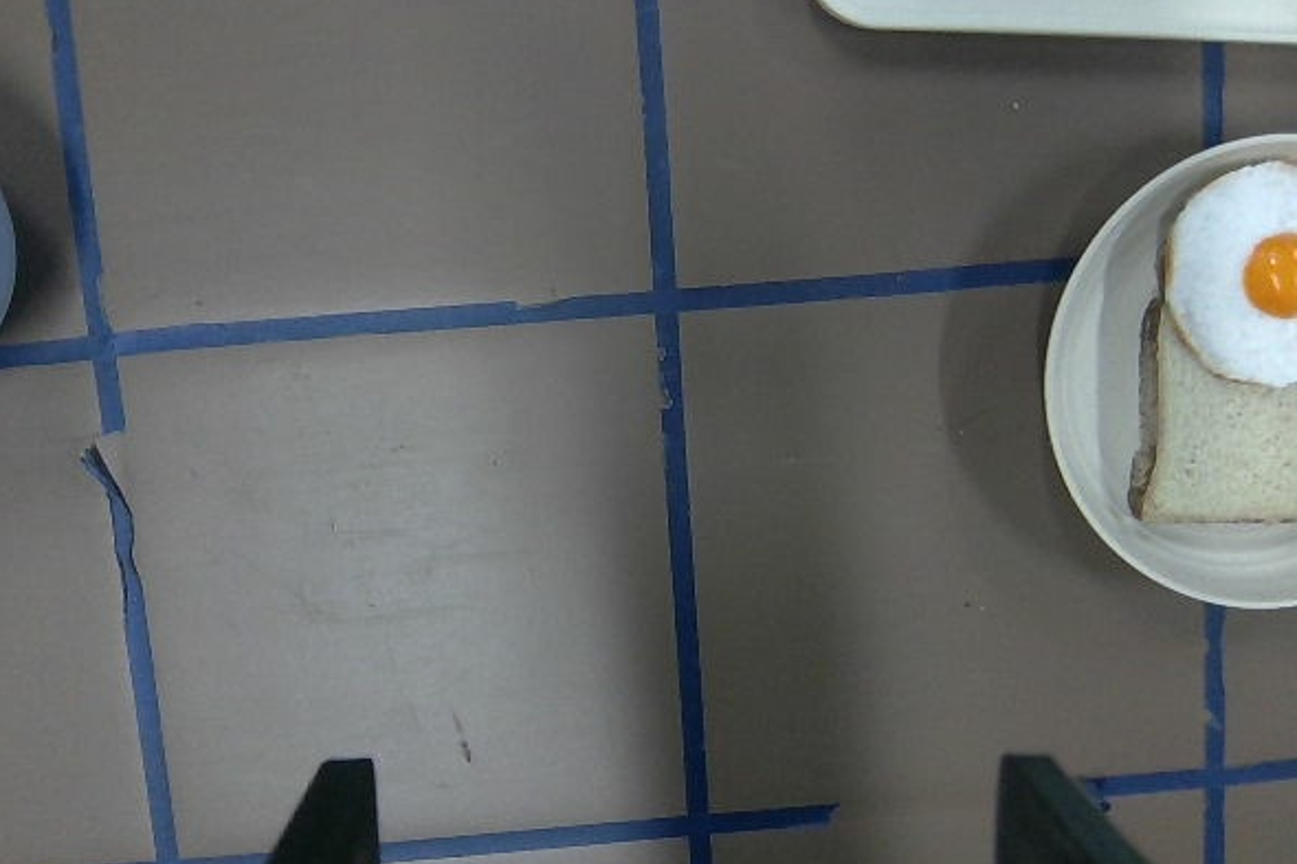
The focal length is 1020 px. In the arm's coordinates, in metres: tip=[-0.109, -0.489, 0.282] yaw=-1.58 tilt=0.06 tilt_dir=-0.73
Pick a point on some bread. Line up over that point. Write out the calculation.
Bread: at (1216, 458)
Where the gripper would land: (607, 503)
Gap right in the image ≈ 0.260 m
Gap up in the image ≈ 0.015 m
Image right, in the arm's axes = (cos(yaw), sin(yaw)) = (cos(-1.58), sin(-1.58)) = (-0.009, -1.000)
Image up, in the arm's axes = (-sin(yaw), cos(yaw)) = (1.000, -0.009)
Move = gap right · image right + gap up · image up = 0.260 · (-0.009, -1.000) + 0.015 · (1.000, -0.009) = (0.013, -0.260) m
New position = tip + move = (-0.109, -0.489) + (0.013, -0.260) = (-0.096, -0.749) m
Distance to move = √(0.013² + (-0.260)²) = 0.260 m
Lined up to begin with (within 0.02 m)? 0.260 ≥ 0.02, so no
